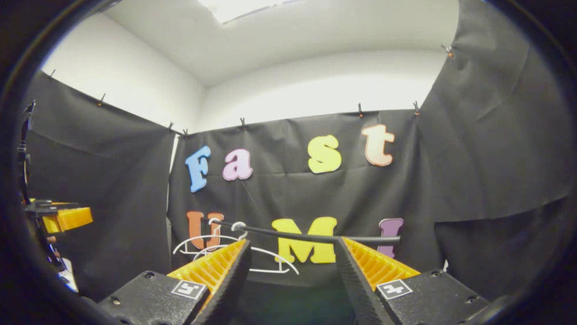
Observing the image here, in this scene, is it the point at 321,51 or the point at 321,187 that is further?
the point at 321,51

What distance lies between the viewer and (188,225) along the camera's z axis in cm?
87.7

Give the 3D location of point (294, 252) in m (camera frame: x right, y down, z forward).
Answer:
(0.024, 0.437, 0.714)

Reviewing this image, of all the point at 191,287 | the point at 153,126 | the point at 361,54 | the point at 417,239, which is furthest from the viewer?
the point at 361,54

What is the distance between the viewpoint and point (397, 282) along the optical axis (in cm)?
6.3

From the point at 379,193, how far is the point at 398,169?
15.0cm

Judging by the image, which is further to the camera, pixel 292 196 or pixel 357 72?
pixel 357 72

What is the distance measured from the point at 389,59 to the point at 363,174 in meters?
1.13

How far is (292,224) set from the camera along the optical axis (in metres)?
0.77

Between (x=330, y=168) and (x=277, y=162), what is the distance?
25.5 cm

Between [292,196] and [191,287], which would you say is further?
[292,196]

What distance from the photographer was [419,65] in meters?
1.00

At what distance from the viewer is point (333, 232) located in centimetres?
70.6

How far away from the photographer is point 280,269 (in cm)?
68.0

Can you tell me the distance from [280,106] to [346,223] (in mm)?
934

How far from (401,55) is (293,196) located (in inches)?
59.01

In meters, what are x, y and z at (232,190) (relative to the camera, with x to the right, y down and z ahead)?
(-0.280, 0.156, 0.898)

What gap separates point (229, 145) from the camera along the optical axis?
98.1 centimetres

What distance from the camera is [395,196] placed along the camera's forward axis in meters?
0.69

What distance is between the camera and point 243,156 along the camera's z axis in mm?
935

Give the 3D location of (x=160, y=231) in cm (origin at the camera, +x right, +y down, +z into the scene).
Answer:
(-68.4, 40.7, 76.0)

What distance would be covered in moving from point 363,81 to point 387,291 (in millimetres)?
1300

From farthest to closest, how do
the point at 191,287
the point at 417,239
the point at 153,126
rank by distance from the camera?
the point at 153,126
the point at 417,239
the point at 191,287
